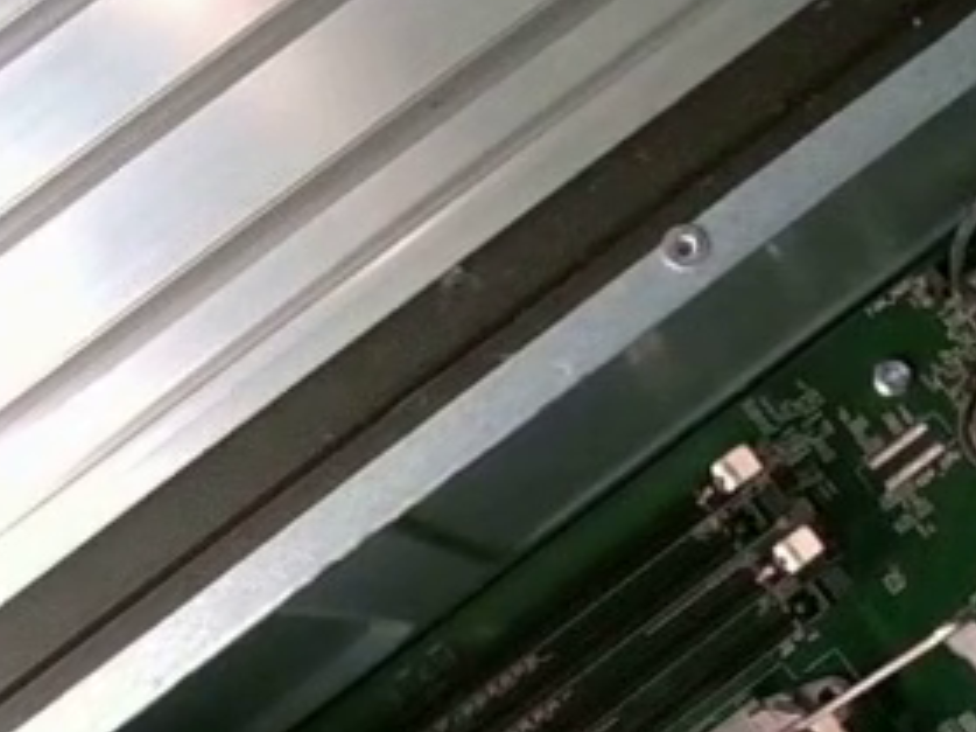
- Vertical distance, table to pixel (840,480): 17 mm
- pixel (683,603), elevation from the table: 19 mm
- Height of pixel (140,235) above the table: 0 mm
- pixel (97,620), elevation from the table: 169 mm
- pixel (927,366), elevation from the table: 17 mm
